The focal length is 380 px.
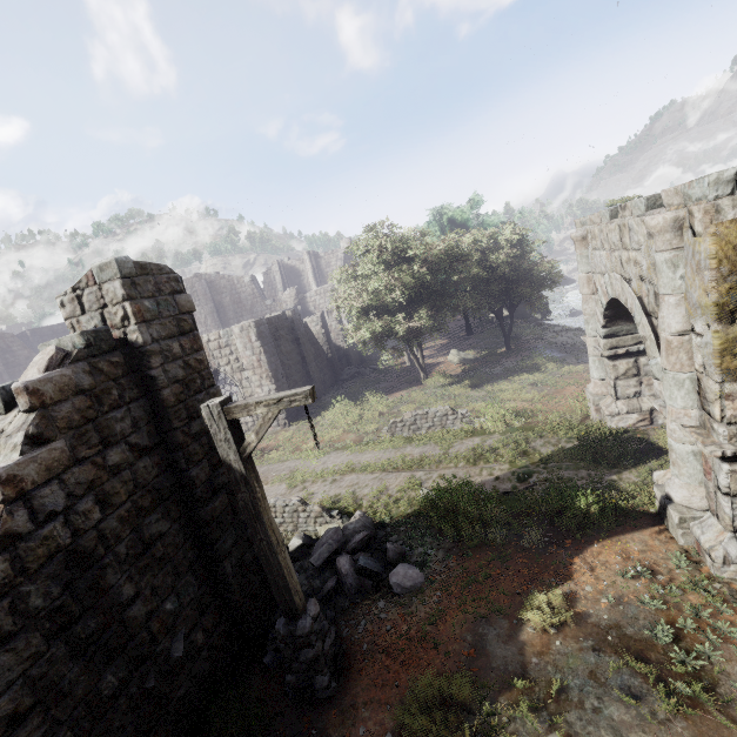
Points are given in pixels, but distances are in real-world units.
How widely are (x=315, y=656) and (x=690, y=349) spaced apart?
7.40 m

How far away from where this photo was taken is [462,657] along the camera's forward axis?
565cm

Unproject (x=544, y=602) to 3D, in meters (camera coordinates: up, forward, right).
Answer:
(-3.85, 6.14, 2.90)

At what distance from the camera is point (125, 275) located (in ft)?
19.0

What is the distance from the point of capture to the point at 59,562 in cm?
444

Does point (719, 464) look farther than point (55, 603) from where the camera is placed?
Yes

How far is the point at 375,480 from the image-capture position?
38.3ft

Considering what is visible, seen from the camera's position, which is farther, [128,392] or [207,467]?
[207,467]

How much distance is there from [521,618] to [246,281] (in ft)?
128

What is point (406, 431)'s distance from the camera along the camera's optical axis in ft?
47.8

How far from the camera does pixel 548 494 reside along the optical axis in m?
8.78

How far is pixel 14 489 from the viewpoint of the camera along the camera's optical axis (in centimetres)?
416

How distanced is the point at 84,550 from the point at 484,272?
74.5 feet

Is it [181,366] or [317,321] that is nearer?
[181,366]

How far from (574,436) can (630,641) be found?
6.49 meters

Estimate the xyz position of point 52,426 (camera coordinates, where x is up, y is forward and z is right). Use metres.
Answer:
(-0.72, 4.69, -3.91)

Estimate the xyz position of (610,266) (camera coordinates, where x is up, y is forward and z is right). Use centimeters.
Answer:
(245, 899, 581)

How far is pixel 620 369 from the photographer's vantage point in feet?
34.9

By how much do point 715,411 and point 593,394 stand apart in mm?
6631

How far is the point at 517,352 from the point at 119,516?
23387mm

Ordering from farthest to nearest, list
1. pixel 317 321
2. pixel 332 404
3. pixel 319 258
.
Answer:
pixel 319 258 > pixel 317 321 > pixel 332 404

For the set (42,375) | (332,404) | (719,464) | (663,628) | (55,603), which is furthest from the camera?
(332,404)

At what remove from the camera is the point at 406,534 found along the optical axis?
8.95m
